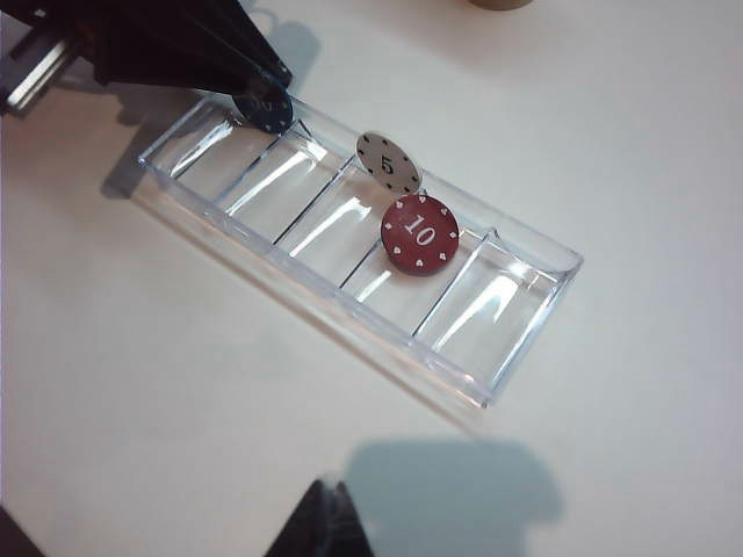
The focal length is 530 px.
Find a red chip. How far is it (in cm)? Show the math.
Pixel: (419, 225)
Opposite edges: (419, 195), (419, 274)
Span in pixels = 274 − 195 = 79 px
Physical span ≈ 3.9 cm
Distance = focal length × physical span ÷ span in pixels = 530 × 3.9 ÷ 79 = 26.2 cm
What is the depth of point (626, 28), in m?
0.318
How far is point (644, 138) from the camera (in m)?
0.284
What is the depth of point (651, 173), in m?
0.274
